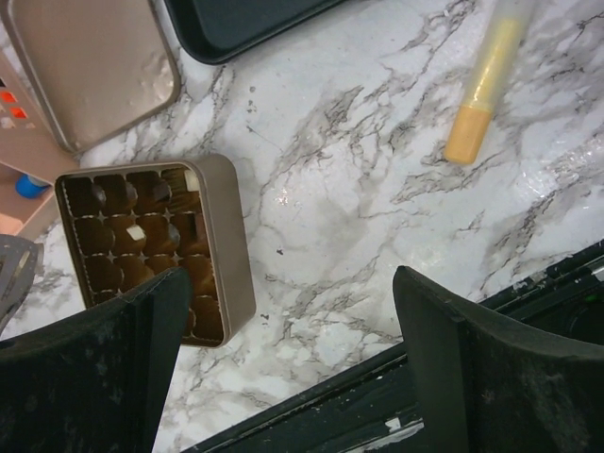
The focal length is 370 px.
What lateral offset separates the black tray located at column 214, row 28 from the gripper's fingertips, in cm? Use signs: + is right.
-7.5
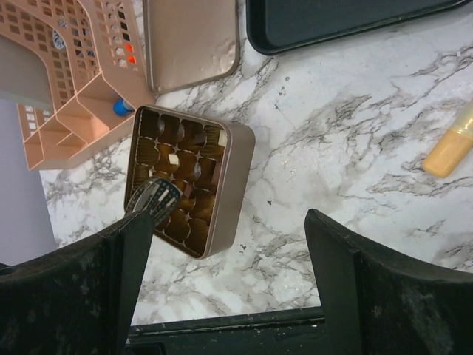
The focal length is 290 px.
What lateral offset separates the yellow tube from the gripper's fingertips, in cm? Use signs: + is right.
+19.7
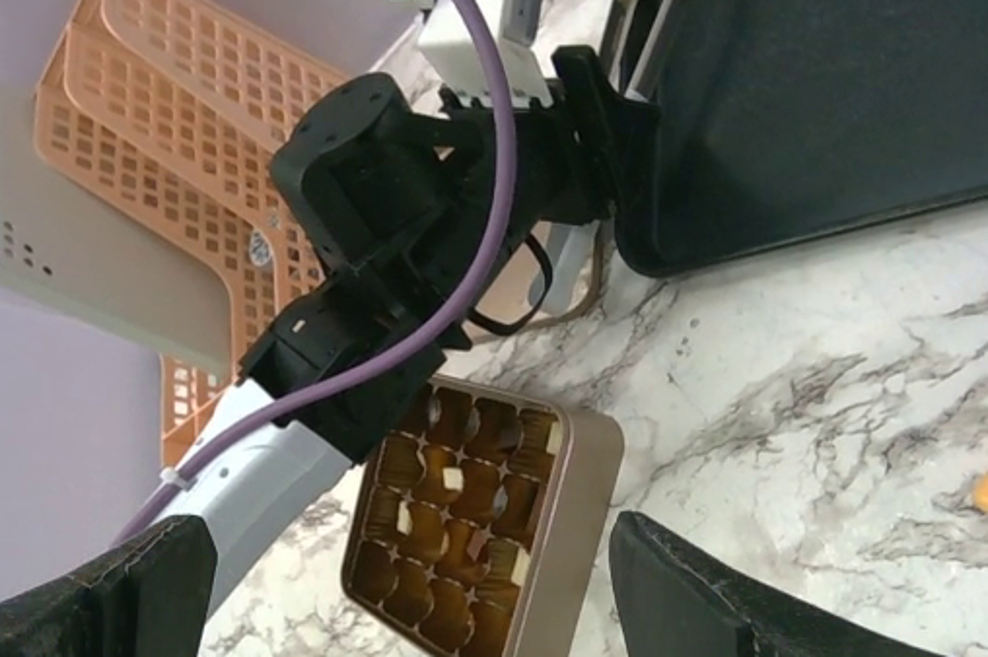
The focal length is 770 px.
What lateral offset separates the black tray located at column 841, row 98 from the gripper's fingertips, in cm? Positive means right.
+22.8
